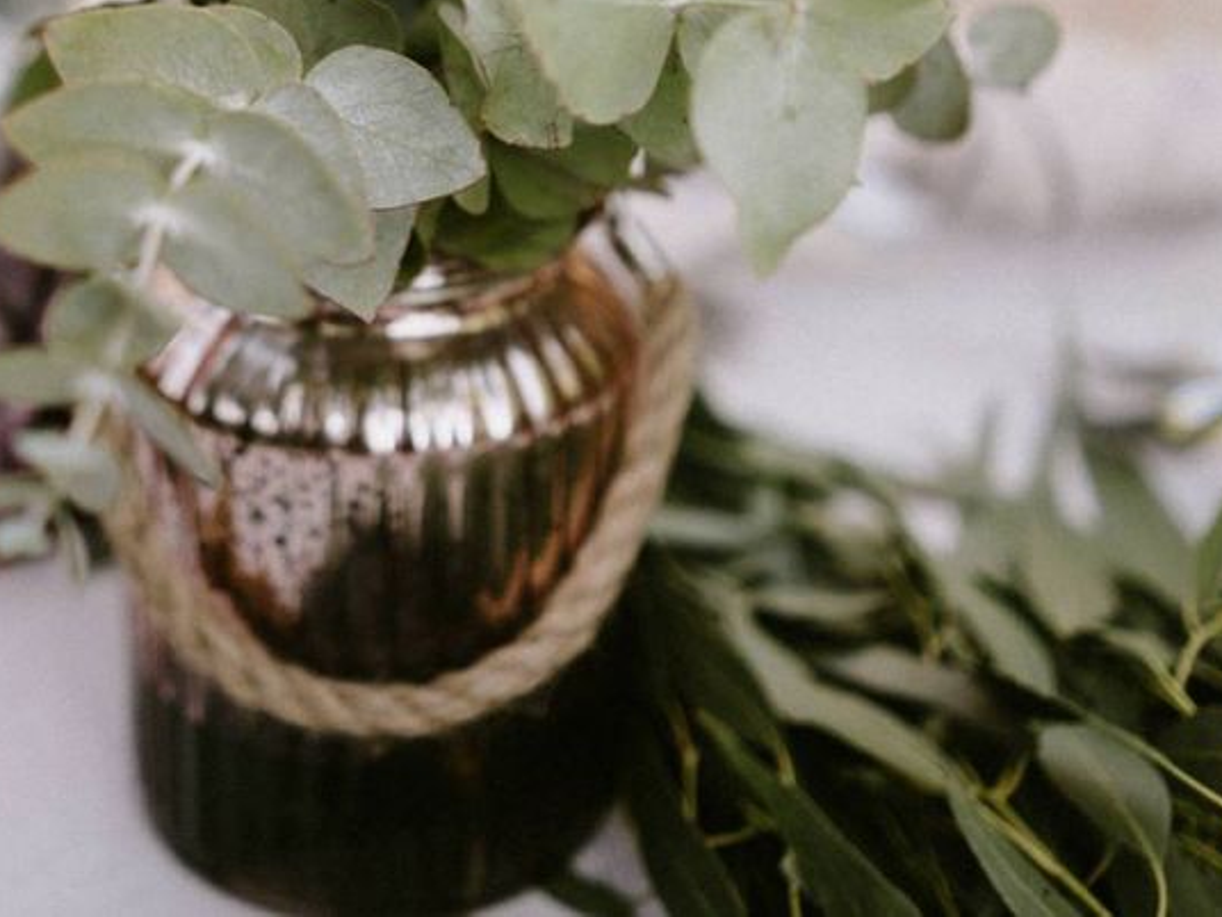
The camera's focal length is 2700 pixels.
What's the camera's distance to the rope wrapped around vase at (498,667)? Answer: Somewhere near 52 cm.
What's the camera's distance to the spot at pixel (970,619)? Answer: Somewhere near 57 cm.
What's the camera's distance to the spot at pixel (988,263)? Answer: Somewhere near 86 cm.
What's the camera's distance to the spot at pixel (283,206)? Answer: Somewhere near 42 cm.
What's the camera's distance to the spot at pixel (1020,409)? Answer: Somewhere near 76 cm.
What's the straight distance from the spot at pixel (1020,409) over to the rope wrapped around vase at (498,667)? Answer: Close to 29 cm.
